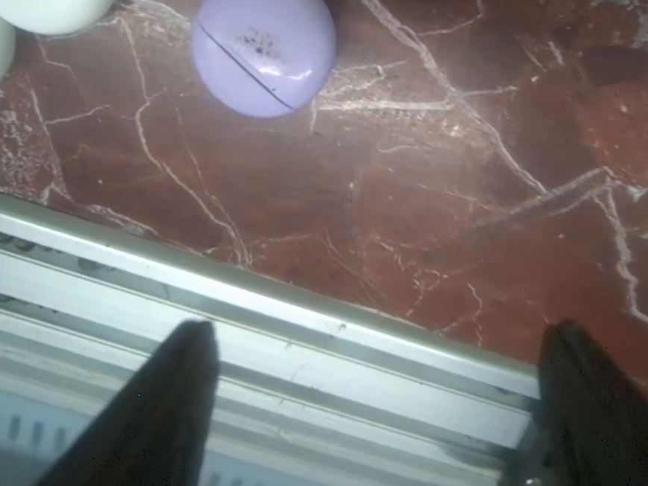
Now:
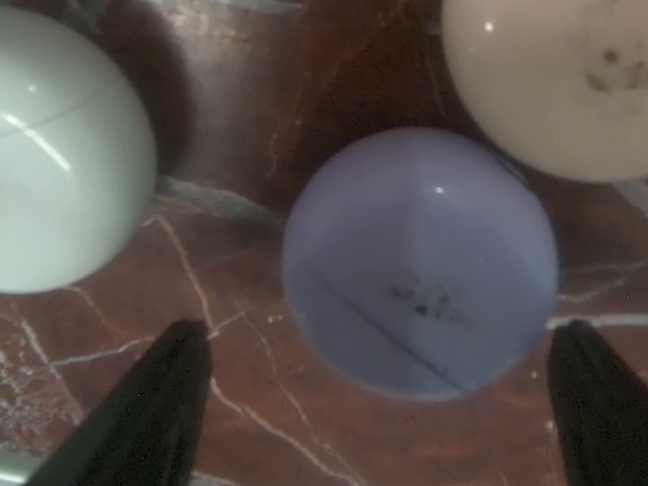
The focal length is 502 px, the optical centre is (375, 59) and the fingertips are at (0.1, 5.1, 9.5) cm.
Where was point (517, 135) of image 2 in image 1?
out of view
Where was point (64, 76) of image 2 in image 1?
out of view
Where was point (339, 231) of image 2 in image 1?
[214, 5]
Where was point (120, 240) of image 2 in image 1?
[102, 9]
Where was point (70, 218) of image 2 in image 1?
out of view
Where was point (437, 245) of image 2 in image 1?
[267, 13]
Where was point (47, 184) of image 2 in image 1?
out of view
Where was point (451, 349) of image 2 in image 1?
[275, 76]
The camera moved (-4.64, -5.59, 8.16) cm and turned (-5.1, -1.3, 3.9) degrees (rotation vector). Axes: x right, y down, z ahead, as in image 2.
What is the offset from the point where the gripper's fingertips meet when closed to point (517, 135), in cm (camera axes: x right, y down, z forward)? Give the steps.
In image 1: out of view, so can't triangulate
Depth by eye ≈ 7.5 cm
Right of the camera = (x - centre x) * depth / focal length = (517 - 375) * 7.5 / 502 = 2.1 cm
Down from the camera = (y - centre y) * depth / focal length = (135 - 59) * 7.5 / 502 = 1.1 cm
From the fingertips = (right, down, depth) - fingertips = (2.1, 1.1, 7.5) - (0.1, 5.1, 9.5) = (2.0, -4.0, -2.0) cm
Would closing now pinch that exact spot? no
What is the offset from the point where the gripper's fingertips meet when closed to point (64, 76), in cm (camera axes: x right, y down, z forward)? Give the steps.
In image 1: out of view, so can't triangulate
Depth by eye ≈ 7.8 cm
Right of the camera = (x - centre x) * depth / focal length = (64 - 375) * 7.8 / 502 = -4.8 cm
Down from the camera = (y - centre y) * depth / focal length = (76 - 59) * 7.8 / 502 = 0.3 cm
From the fingertips = (right, down, depth) - fingertips = (-4.8, 0.3, 7.8) - (0.1, 5.1, 9.5) = (-4.9, -4.8, -1.7) cm
Would closing now pinch that exact spot? no
